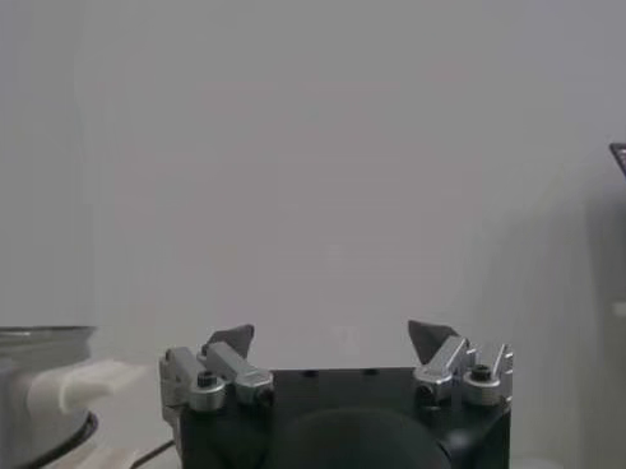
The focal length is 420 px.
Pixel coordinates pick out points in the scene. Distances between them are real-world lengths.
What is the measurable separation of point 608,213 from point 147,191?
738 mm

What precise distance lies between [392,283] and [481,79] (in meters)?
0.367

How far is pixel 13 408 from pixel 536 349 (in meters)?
0.652

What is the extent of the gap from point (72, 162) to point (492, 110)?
2.212 ft

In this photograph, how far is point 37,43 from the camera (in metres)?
0.669

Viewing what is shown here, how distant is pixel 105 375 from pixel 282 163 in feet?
1.494

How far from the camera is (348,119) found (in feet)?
2.198

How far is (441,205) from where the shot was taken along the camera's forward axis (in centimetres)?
65.8

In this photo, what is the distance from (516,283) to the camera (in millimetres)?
645

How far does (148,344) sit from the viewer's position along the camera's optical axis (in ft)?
2.038

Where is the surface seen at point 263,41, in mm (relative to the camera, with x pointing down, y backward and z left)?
(-309, -677, 79)

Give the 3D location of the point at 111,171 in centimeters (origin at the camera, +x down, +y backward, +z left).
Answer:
(-9.8, -65.8, 31.2)

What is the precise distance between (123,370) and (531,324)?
0.587 m

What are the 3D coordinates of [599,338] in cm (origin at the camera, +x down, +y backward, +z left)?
(16.2, -63.6, -44.7)

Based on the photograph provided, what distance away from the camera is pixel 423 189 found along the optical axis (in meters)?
0.661

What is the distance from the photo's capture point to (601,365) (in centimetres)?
62.9

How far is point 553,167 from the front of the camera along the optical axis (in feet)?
2.209

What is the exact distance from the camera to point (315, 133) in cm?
66.6
